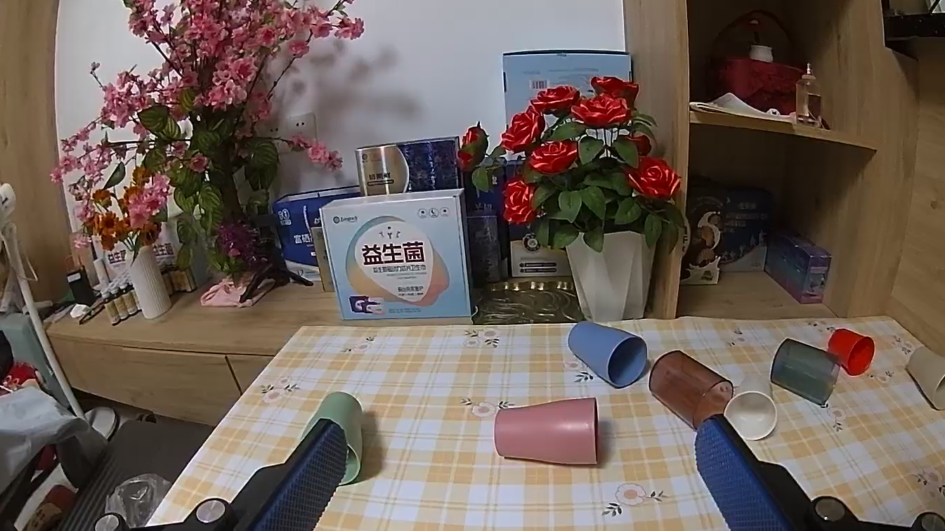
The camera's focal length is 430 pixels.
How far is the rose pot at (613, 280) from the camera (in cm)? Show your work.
Physical size ≈ 13.2 cm
Edge pixels: (575, 282), (651, 272)
Size in pixels = √((651 − 575)² + (282 − 272)²) = 77 px
Depth = focal length × physical size / size in pixels = 430 × 13.2 / 77 = 73.7 cm
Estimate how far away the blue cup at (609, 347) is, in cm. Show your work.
Physical size ≈ 6.4 cm
Edge pixels: (593, 371), (622, 331)
Size in pixels = √((622 − 593)² + (371 − 331)²) = 49 px
Depth = focal length × physical size / size in pixels = 430 × 6.4 / 49 = 56.2 cm
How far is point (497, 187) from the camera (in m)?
0.879
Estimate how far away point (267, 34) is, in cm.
60.7
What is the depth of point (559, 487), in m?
0.412
